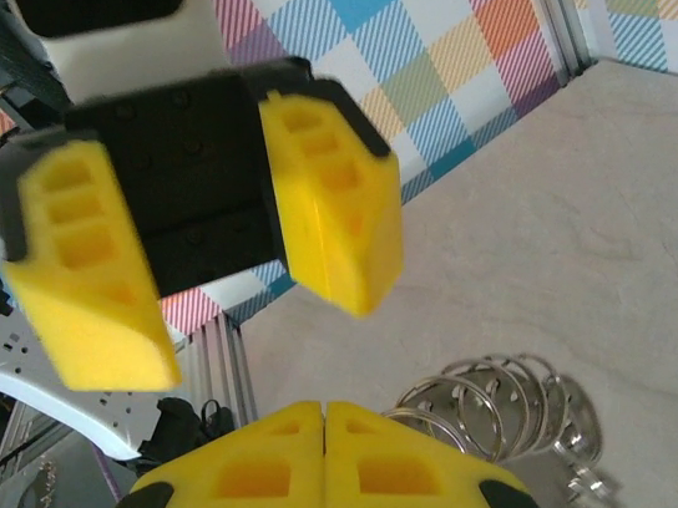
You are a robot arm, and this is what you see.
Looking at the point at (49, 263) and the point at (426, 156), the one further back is the point at (426, 156).
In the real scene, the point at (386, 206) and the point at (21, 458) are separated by 104.3 centimeters, point to point.
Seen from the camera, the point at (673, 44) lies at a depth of 63.0 centimeters.
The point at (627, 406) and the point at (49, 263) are 46.9 centimeters apart.
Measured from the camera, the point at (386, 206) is 11.3 centimeters away.
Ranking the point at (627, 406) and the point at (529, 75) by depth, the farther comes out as the point at (529, 75).
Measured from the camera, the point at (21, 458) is 87.6 centimeters away.
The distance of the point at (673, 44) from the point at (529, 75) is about 21.6 centimeters.
